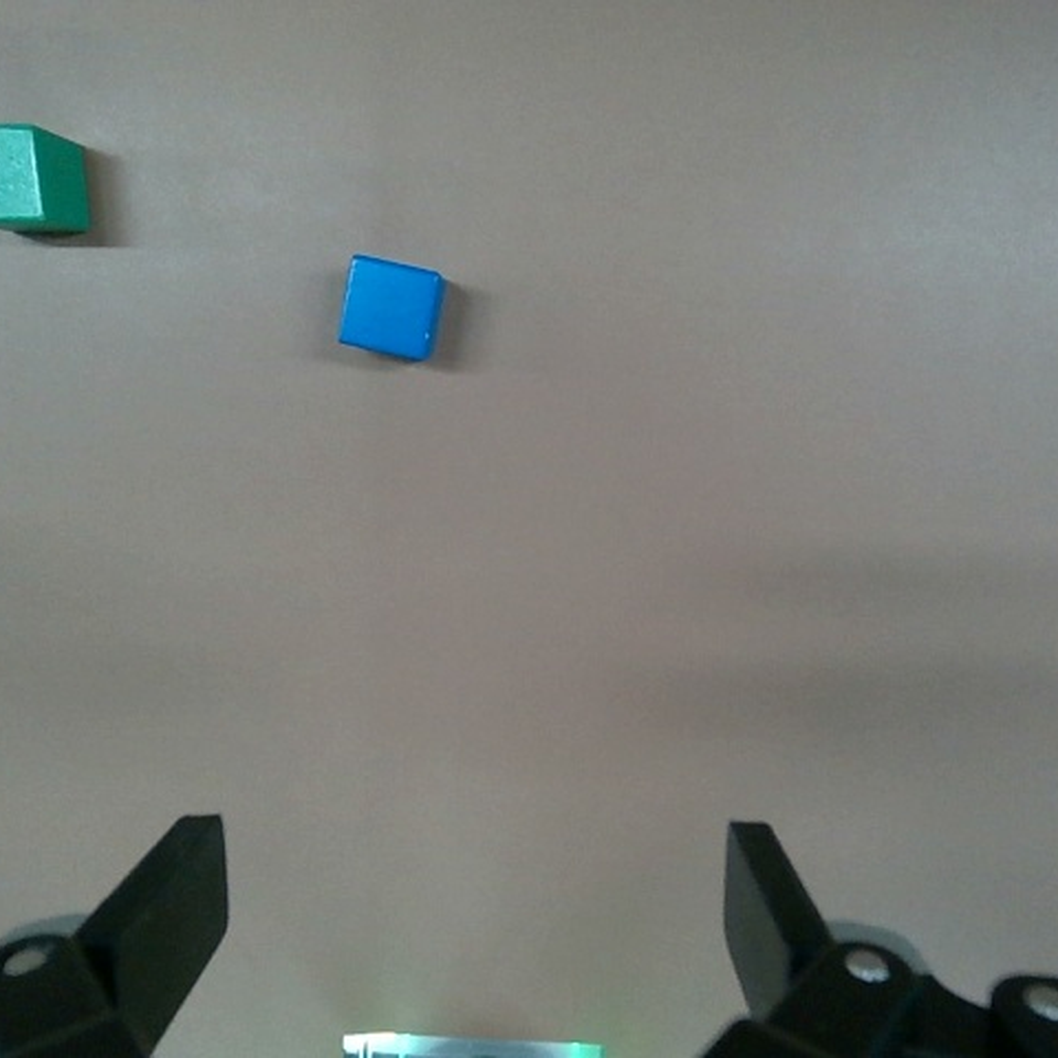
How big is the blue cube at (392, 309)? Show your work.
Actual span: about 5.2 cm
Endpoints: (346, 300), (437, 318)
Apparent span = sqrt((437 - 346)^2 + (318 - 300)^2) = 93 px
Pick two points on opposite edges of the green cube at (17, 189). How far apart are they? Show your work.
Actual span: about 5.5 cm
Endpoints: (17, 124), (17, 230)
Apparent span = 230 - 124 = 106 px
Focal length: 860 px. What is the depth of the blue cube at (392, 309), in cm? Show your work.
Depth = focal length * actual span / apparent span = 860 * 5.2 / 93 = 48.1 cm
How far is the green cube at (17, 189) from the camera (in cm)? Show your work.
Depth = focal length * actual span / apparent span = 860 * 5.5 / 106 = 44.6 cm
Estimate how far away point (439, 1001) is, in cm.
62.4
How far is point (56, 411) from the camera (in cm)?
53.4
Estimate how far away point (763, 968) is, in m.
0.124
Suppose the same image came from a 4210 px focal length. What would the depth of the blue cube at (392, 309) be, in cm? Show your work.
Depth = focal length * actual span / apparent span = 4210 * 5.2 / 93 = 235.4 cm
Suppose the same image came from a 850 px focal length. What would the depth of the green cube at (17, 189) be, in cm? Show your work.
Depth = focal length * actual span / apparent span = 850 * 5.5 / 106 = 44.1 cm
